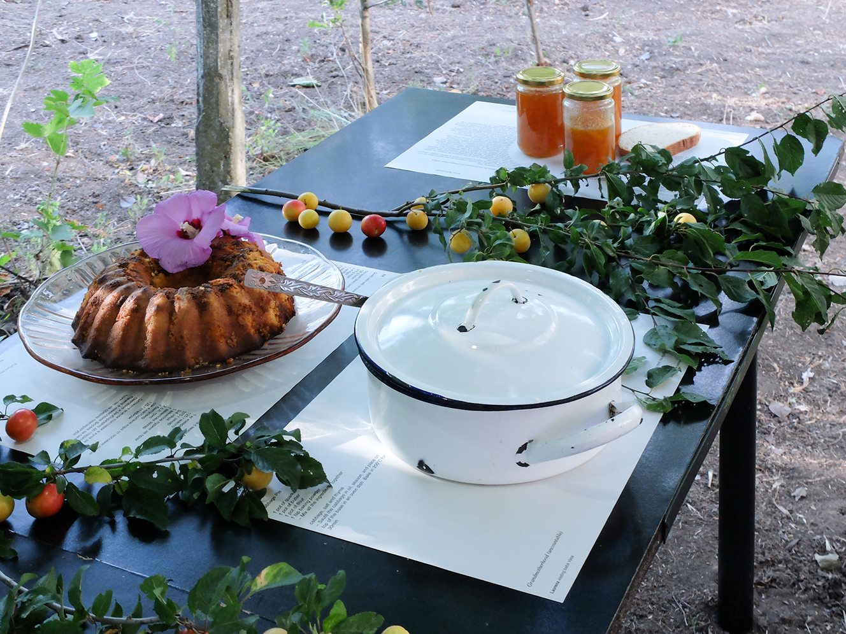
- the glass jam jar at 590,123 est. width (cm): 6.6
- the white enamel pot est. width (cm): 23.5
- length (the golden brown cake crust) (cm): 21.5
